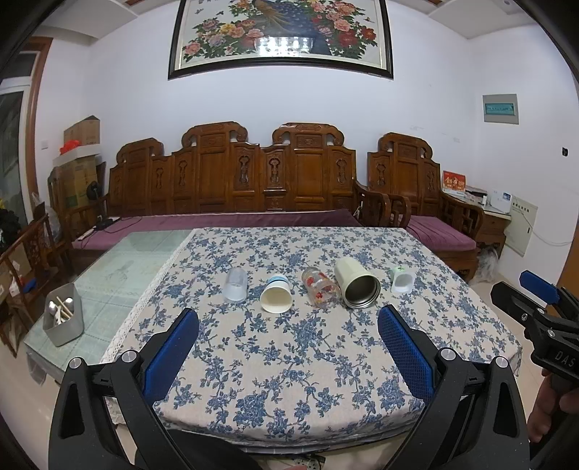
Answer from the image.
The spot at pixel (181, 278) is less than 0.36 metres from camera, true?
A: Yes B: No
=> B
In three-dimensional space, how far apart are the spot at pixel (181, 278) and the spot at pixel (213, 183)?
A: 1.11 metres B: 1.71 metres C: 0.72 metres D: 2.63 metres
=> A
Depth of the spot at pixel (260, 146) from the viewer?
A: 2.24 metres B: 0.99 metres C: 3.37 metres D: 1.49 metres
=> D
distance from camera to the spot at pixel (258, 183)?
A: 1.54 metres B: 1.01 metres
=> A
